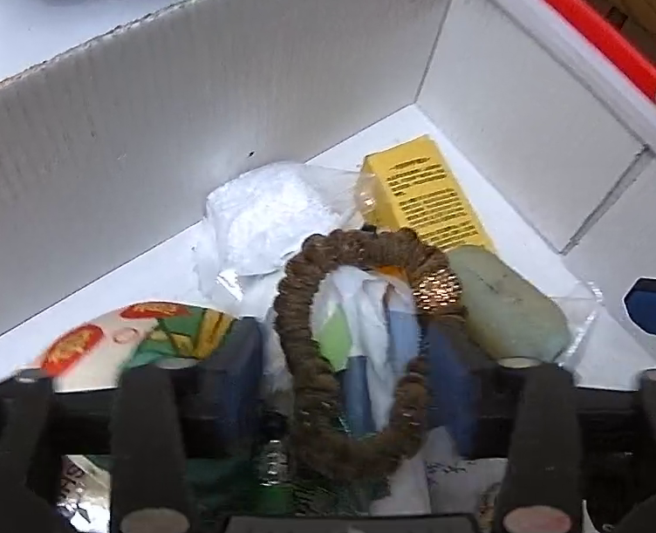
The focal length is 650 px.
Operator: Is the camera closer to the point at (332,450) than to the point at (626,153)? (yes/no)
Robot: yes
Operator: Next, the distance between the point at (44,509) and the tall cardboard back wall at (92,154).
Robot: about 147 millimetres
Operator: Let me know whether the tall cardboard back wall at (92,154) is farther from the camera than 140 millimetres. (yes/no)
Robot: yes
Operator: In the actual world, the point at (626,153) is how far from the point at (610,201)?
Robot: about 26 millimetres
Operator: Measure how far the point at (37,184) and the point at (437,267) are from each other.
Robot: about 127 millimetres
